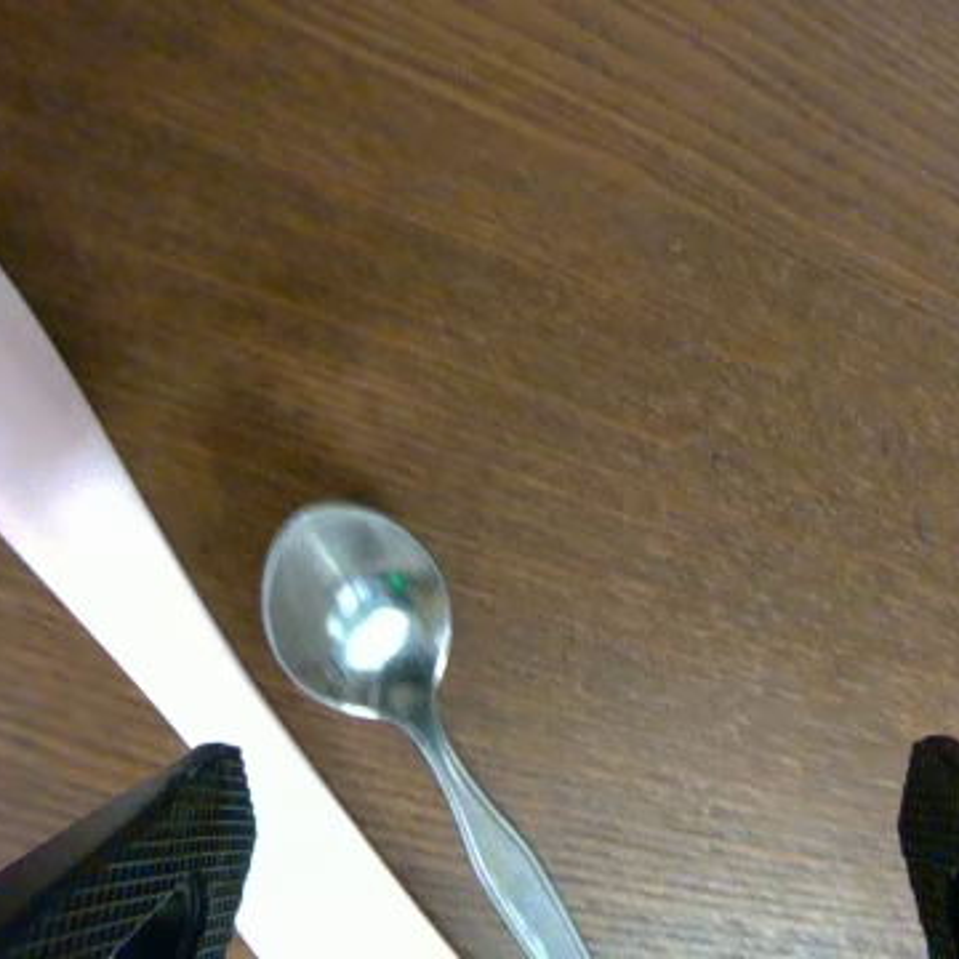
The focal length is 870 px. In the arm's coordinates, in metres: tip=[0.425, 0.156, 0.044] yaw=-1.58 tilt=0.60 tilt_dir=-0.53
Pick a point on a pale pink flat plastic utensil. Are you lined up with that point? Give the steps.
Pale pink flat plastic utensil: pixel (22, 480)
Spot straight below the gripper: (470, 695)
Error right in the image: about -0.067 m
Error up in the image: about 0.034 m
Image right, in the arm's axes = (cos(yaw), sin(yaw)) = (cos(-1.58), sin(-1.58)) = (-0.009, -1.000)
Image up, in the arm's axes = (-sin(yaw), cos(yaw)) = (1.000, -0.009)
Move = error right * image right + error up * image up = -0.067 * (-0.009, -1.000) + 0.034 * (1.000, -0.009) = (0.035, 0.067) m
Goal = tip + move = (0.425, 0.156) + (0.035, 0.067) = (0.460, 0.223) m
Distance to move = sqrt(0.035^2 + 0.067^2) = 0.076 m
Lined up (within 0.02 m)? 0.076 >= 0.02, so no
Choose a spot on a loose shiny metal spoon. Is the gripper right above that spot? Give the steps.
Loose shiny metal spoon: pixel (360, 619)
Spot straight below the gripper: (470, 695)
Error right in the image: about -0.020 m
Error up in the image: about 0.014 m
Image right, in the arm's axes = (cos(yaw), sin(yaw)) = (cos(-1.58), sin(-1.58)) = (-0.009, -1.000)
Image up, in the arm's axes = (-sin(yaw), cos(yaw)) = (1.000, -0.009)
Move = error right * image right + error up * image up = -0.020 * (-0.009, -1.000) + 0.014 * (1.000, -0.009) = (0.014, 0.020) m
Goal = tip + move = (0.425, 0.156) + (0.014, 0.020) = (0.439, 0.176) m
Distance to move = sqrt(0.014^2 + 0.020^2) = 0.024 m
Lined up (within 0.02 m)? 0.024 >= 0.02, so no
